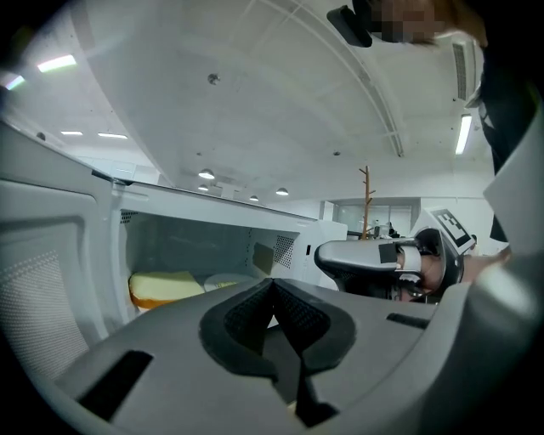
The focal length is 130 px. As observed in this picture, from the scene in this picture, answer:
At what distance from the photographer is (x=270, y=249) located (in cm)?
32.3

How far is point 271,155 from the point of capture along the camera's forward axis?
3992 millimetres

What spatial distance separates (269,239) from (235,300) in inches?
10.53

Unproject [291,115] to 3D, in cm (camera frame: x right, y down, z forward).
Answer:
(47.9, -234.3, 246.5)

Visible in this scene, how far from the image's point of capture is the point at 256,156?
4.07m

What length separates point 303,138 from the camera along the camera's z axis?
10.360 ft

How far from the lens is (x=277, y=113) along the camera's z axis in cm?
245.5

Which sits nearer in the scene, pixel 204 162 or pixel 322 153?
pixel 322 153

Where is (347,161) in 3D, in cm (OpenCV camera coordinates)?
(245.8, -180.0, 361.1)

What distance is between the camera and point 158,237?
29.1 centimetres

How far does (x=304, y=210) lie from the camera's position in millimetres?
5673

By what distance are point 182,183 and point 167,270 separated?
20.368ft

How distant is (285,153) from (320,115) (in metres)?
1.62

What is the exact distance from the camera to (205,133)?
299.8cm

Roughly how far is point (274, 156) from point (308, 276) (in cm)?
433.2

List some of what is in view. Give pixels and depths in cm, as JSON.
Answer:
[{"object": "round white plate", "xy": [223, 281], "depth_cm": 29.0}, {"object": "food", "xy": [162, 290], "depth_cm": 16.5}]

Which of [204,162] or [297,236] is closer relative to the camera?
[297,236]

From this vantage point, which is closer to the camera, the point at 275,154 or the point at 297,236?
the point at 297,236
